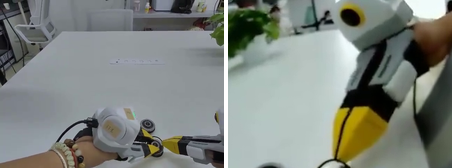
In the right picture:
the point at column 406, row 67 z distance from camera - 12.0 cm
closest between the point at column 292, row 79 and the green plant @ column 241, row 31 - the point at column 292, row 79
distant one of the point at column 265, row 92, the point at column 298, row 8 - the point at column 298, row 8
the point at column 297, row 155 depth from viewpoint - 16.6 cm
